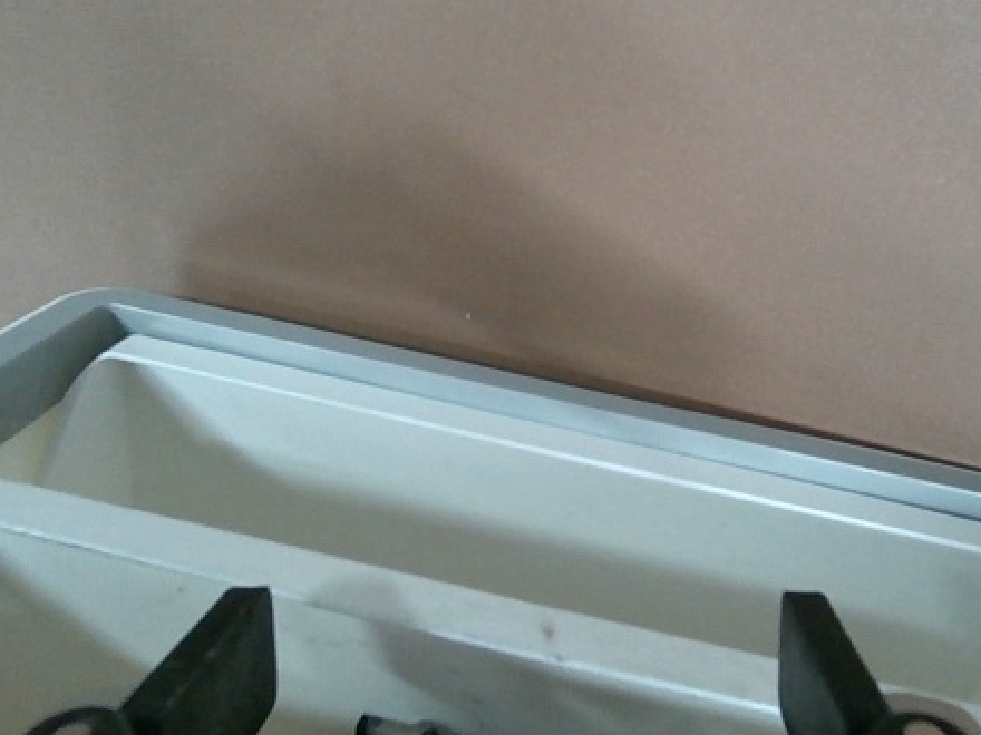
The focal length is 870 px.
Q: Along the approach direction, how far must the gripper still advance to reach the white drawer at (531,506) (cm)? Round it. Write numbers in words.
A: six centimetres
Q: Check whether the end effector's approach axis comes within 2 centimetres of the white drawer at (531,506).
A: yep
